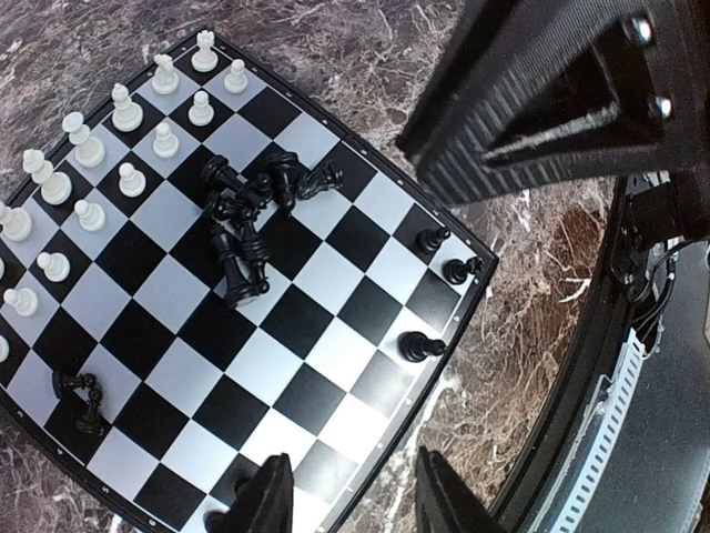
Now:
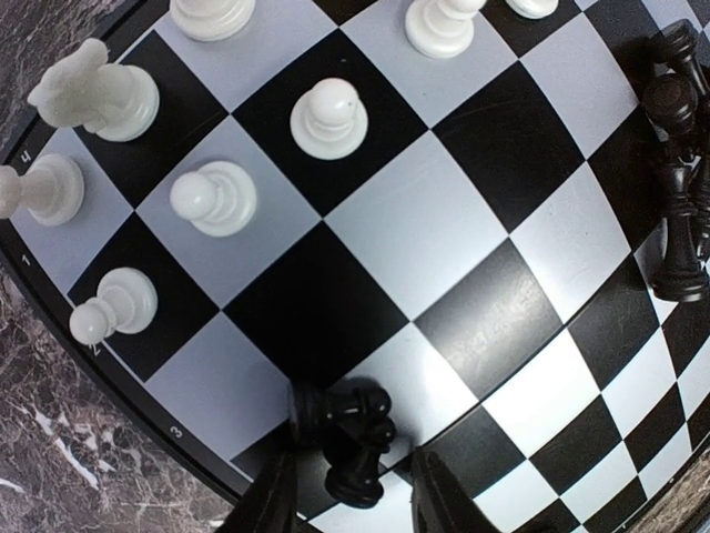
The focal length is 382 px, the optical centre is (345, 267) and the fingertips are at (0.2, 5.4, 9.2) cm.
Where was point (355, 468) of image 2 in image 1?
[87, 413]
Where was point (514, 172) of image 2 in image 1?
[130, 269]
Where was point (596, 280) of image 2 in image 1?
[189, 310]
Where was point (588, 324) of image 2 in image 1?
[191, 332]
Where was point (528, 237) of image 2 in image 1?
[142, 297]
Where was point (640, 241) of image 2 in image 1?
[217, 282]
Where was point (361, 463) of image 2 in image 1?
[89, 410]
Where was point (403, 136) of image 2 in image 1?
[83, 266]
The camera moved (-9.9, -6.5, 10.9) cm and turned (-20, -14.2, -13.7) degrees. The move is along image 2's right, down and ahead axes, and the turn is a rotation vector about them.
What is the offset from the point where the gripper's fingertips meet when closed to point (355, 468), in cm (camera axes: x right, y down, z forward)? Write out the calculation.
Match in image 1: (87, 413)
Lens distortion: significant, but it mostly cancels in the depth
With the camera's turn undone = (87, 413) rotated by (20, 14.2, 13.7) degrees = (206, 221)
Disparity in y = 221 - 468 = -247 px
Pixels from centre = 221 - 267 = -46 px
Depth = (focal length * move down - pixels from centre * move ahead) / disparity = (382 * (-6.5) - (-46) * 10.9) / (-247) = (-2483 - (-501.4)) / (-247) = -1981.6 / (-247) = 8.0 cm
Right of the camera: about 0.2 cm
Down from the camera: about 4.6 cm
Offset = (right, down, depth) - fingertips = (0.2, 4.6, 8.0) - (0.2, 5.4, 9.2) = (0.0, -0.8, -1.2) cm
Is that point where the fingertips would close? maybe
